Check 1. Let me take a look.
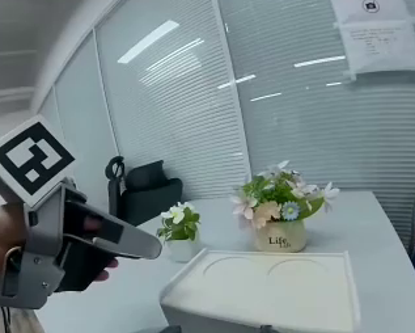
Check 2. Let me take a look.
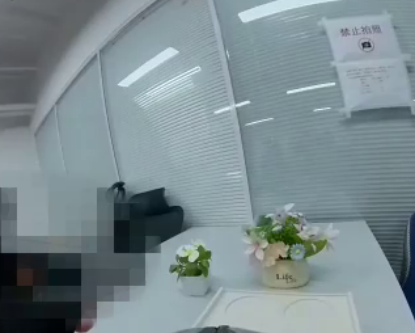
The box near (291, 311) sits 23.3 cm from the camera.
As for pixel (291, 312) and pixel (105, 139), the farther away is pixel (105, 139).
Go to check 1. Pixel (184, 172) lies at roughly 126.6 cm from the camera.
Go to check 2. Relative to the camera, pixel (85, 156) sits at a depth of 194.0 cm.
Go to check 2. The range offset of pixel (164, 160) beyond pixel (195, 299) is 93.1 cm.
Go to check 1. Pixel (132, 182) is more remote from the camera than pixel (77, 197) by 121.2 cm.
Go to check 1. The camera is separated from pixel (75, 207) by 15.8 cm.
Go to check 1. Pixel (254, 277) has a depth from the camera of 23.0 cm.
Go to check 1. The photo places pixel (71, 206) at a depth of 15.6 cm.
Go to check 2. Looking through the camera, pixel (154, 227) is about 121.1 cm away.
